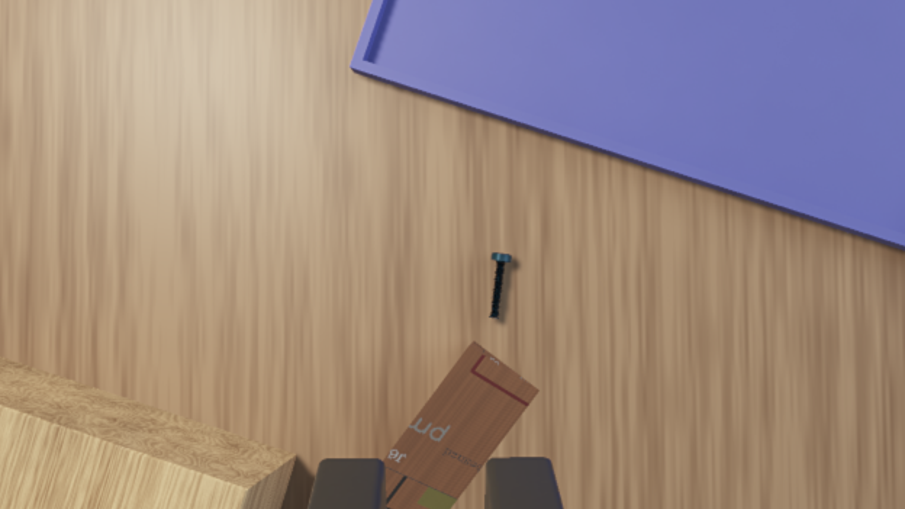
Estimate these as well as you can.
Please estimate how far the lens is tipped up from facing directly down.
about 6 deg
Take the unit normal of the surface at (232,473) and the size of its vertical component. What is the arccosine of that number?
about 90 deg
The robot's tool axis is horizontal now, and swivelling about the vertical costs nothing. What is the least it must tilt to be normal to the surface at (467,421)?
about 48 deg
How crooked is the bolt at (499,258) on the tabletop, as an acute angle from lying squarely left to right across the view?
about 83 deg
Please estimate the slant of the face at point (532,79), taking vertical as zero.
about 90 deg
